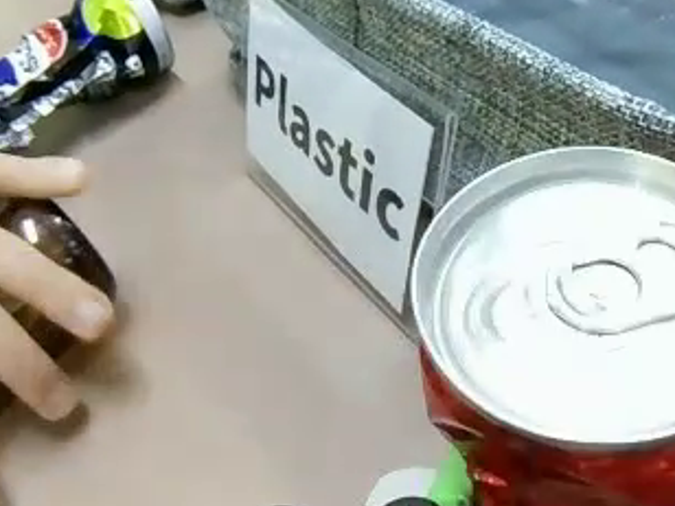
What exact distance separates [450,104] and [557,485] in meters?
0.123

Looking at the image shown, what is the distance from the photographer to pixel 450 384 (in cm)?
9.7

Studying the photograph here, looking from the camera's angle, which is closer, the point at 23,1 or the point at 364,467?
the point at 364,467

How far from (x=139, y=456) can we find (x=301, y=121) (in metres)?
0.126

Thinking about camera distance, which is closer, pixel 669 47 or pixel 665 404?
pixel 665 404

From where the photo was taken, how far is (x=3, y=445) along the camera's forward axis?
0.264 metres

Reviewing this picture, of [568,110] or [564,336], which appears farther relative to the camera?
[568,110]

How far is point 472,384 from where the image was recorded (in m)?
0.097

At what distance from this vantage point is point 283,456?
240 mm

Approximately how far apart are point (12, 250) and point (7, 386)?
0.053m

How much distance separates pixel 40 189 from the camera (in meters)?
0.275

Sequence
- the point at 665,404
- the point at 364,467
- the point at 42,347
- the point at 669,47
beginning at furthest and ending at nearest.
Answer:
the point at 669,47 > the point at 42,347 > the point at 364,467 > the point at 665,404

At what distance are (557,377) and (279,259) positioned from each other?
20.6 centimetres

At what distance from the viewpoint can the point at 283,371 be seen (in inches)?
10.28

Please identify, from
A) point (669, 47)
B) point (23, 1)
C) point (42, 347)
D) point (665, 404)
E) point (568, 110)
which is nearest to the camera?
point (665, 404)

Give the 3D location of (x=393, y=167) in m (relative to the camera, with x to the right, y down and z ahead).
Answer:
(0.016, -0.025, 0.232)

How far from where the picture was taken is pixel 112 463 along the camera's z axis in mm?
251

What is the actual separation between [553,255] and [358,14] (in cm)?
13.6

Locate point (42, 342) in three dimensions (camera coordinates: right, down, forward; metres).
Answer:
(-0.106, 0.033, 0.271)

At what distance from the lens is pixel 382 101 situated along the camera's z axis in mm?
226

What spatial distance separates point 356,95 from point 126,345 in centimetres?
12.5

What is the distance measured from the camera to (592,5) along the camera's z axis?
34.2cm

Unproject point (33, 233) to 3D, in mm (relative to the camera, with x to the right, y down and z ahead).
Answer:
(-108, -6, 268)
